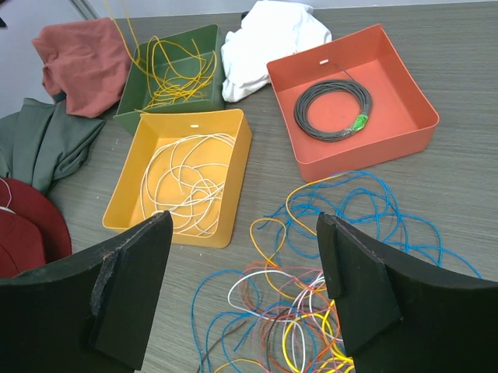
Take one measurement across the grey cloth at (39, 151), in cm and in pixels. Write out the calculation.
True size ≈ 16.7 cm
Edges: (26, 182), (60, 102)
Size in pixels = sqrt((60 - 26)^2 + (182 - 102)^2) = 87 px
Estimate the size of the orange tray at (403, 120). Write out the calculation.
True size ≈ 18.9 cm
Edges: (286, 125), (414, 82)
Size in pixels = sqrt((414 - 286)^2 + (125 - 82)^2) = 135 px
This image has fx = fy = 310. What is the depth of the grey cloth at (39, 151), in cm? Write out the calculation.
Depth = focal length * true size / size in pixels = 310 * 16.7 / 87 = 59.5 cm
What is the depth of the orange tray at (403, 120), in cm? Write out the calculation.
Depth = focal length * true size / size in pixels = 310 * 18.9 / 135 = 43.4 cm
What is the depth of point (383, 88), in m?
0.478
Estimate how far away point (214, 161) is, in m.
0.501
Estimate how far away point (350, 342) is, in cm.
10.8
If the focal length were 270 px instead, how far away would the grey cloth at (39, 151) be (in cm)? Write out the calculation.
Depth = focal length * true size / size in pixels = 270 * 16.7 / 87 = 51.8 cm
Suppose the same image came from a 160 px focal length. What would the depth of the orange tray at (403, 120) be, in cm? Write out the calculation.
Depth = focal length * true size / size in pixels = 160 * 18.9 / 135 = 22.4 cm
